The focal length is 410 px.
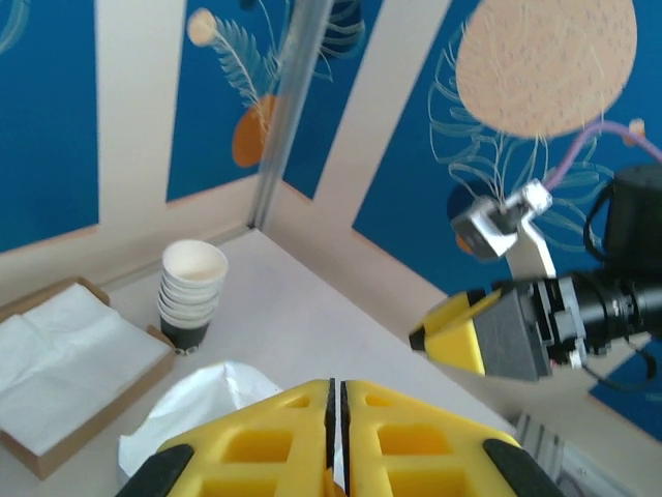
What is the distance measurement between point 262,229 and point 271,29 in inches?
18.40

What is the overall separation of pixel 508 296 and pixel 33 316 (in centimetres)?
64.3

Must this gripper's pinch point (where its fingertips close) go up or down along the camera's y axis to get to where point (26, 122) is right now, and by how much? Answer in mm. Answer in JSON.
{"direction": "up", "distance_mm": 185}

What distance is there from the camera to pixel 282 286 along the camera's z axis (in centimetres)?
86.6

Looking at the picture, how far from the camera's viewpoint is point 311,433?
0.07m

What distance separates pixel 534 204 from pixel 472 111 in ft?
1.46

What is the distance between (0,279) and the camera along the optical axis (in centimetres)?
57.2

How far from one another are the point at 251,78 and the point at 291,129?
162mm

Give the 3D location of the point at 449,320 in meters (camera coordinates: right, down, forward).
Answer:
(0.095, 0.058, 0.326)

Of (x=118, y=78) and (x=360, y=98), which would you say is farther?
(x=360, y=98)

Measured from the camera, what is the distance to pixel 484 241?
0.31 metres

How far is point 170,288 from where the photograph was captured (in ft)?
1.82

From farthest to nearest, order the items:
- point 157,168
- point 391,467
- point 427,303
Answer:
point 427,303, point 157,168, point 391,467

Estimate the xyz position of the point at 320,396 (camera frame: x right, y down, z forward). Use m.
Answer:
(-0.002, 0.029, 0.080)

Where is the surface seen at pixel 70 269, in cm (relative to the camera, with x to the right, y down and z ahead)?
(-42.7, 3.6, 66.0)

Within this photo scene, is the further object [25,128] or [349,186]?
[349,186]

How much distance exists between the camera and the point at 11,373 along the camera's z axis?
0.52 metres

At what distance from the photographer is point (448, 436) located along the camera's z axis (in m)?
0.06

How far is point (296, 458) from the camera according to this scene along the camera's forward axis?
61 millimetres

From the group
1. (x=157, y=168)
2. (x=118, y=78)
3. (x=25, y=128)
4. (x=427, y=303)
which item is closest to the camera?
(x=25, y=128)

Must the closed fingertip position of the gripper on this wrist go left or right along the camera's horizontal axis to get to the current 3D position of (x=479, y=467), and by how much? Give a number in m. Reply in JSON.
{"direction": "right", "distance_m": 0.019}

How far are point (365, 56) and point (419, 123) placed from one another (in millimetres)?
161

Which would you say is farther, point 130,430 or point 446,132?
point 446,132

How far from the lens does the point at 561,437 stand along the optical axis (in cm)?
78.5

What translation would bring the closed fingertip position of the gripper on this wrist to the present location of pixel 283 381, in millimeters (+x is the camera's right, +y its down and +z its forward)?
(-83, 192, 596)

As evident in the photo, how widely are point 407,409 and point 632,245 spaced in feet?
0.93

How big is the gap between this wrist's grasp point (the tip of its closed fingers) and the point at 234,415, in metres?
0.03
